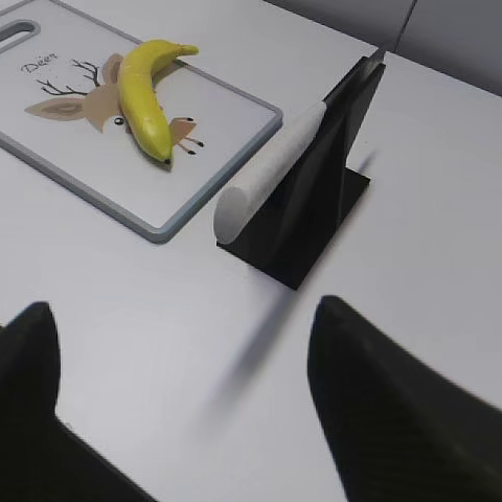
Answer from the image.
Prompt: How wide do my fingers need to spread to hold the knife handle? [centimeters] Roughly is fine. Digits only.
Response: 2

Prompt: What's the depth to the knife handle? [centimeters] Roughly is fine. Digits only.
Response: 29

